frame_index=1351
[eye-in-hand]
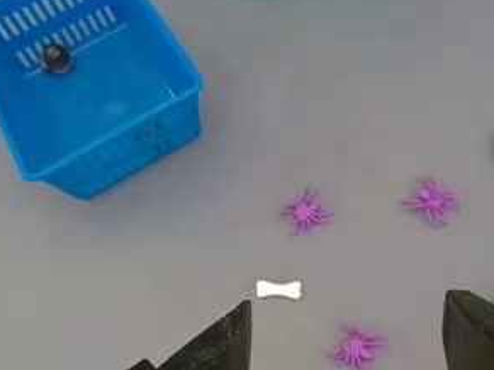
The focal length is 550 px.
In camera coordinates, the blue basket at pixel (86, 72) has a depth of 16.2 inches.
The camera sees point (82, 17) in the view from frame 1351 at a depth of 16.2 inches.
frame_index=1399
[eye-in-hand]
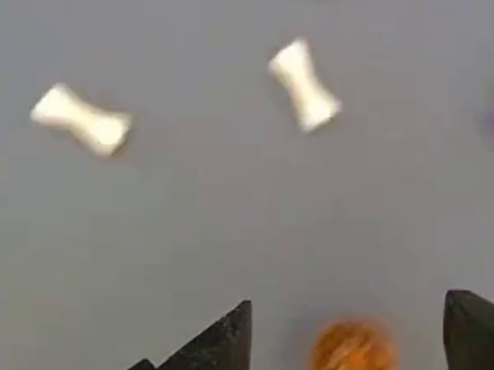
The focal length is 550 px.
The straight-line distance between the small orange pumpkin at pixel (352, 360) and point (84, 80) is 4.4 inches.
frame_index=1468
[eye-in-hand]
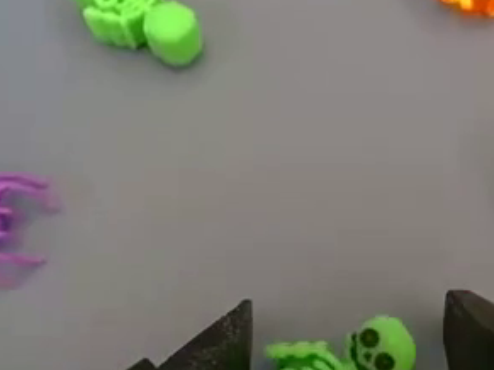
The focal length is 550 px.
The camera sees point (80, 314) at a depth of 4.0 inches.
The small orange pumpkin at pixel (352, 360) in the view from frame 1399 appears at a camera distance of 5.7 inches.
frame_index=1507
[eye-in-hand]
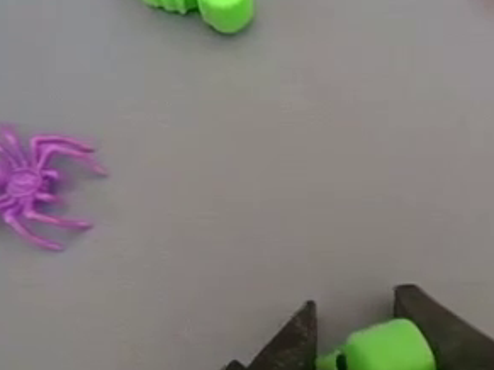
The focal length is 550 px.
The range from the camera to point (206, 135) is 4.2 inches.
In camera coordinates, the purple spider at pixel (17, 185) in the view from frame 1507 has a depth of 4.1 inches.
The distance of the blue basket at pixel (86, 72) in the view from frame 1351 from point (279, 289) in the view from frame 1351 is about 8.7 inches.
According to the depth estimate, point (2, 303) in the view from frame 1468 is 4.0 inches from the camera.
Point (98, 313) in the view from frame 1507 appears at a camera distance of 3.8 inches.
